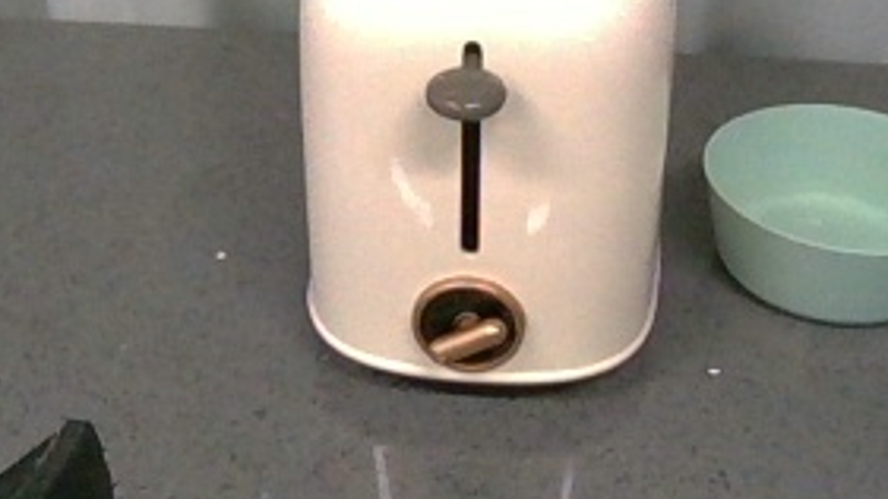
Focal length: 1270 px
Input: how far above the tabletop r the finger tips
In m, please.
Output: About 0.237 meters.
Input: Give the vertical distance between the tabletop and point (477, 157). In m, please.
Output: About 0.112 meters.
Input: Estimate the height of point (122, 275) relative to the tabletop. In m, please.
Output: About 0.000 meters.
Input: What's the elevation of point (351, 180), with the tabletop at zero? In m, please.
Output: About 0.095 meters.
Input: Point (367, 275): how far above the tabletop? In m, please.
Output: About 0.058 meters.
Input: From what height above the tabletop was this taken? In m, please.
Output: About 0.308 meters.
